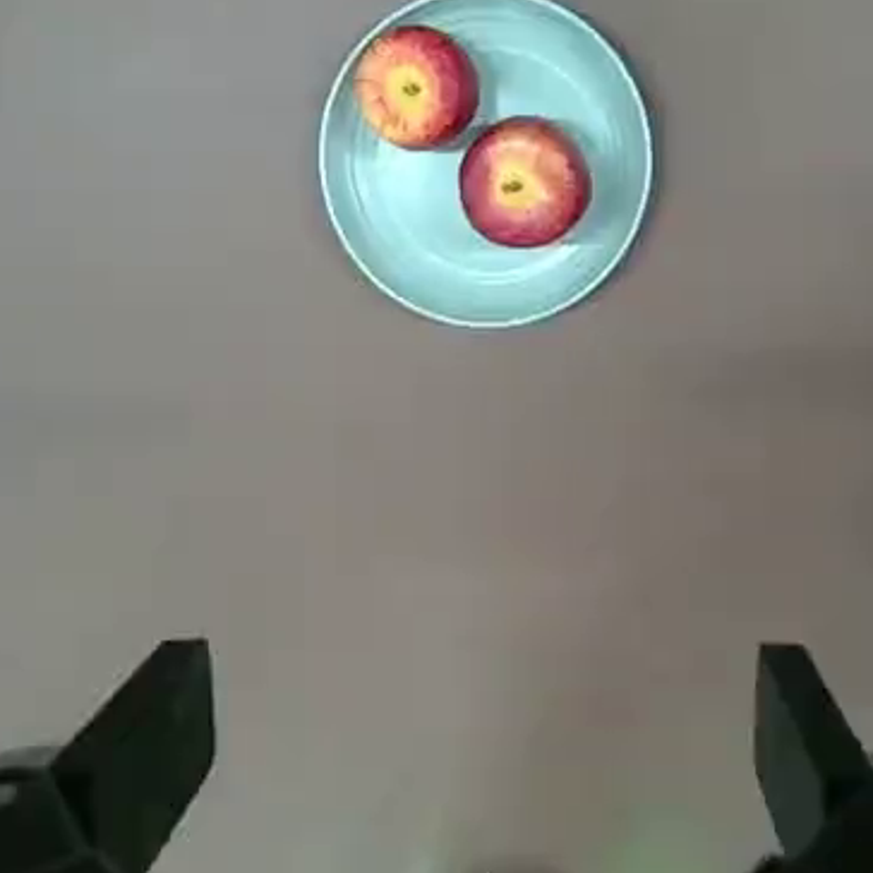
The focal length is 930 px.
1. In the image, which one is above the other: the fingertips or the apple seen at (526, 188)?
The apple seen at (526, 188).
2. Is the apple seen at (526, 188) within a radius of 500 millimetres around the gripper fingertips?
Yes.
